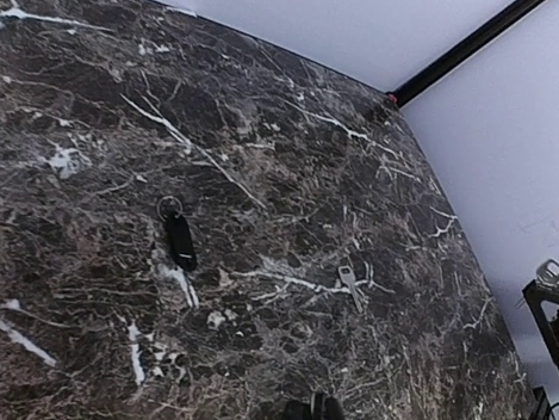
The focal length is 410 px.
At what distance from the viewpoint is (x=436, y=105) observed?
2.835ft

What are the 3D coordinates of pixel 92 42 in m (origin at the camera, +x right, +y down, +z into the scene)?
(-0.178, -0.156, 0.337)

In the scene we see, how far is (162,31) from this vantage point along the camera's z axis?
1.362 ft

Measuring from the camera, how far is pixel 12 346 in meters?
0.19

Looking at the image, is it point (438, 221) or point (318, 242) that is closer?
point (318, 242)

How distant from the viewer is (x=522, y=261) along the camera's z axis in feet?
2.37

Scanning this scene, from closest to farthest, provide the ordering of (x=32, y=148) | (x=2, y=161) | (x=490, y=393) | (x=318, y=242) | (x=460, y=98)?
1. (x=2, y=161)
2. (x=32, y=148)
3. (x=318, y=242)
4. (x=490, y=393)
5. (x=460, y=98)

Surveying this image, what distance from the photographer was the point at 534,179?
709 mm

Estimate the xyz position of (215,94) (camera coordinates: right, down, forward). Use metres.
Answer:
(-0.070, -0.123, 0.424)

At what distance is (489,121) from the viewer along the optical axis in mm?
776

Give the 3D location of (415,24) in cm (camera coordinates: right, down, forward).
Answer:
(25.4, -35.0, 69.0)

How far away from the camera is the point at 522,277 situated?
721mm

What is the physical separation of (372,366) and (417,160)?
0.49 meters

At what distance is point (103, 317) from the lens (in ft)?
0.77

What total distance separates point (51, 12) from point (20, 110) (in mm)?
130

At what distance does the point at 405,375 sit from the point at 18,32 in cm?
50.3

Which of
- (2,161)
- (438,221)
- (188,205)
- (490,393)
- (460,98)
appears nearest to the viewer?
(2,161)

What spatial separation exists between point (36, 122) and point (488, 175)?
0.81 metres

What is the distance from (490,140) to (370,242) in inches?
18.91

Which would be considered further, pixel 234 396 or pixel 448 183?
pixel 448 183

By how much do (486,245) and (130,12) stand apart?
0.77m

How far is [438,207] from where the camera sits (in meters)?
0.71

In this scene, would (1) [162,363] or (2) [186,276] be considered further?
(2) [186,276]
